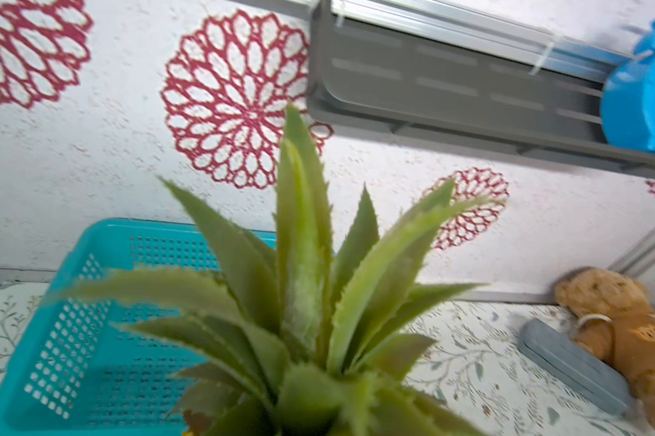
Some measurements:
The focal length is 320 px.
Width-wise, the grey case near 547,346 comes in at 65 mm.
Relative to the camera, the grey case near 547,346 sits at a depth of 553 mm.
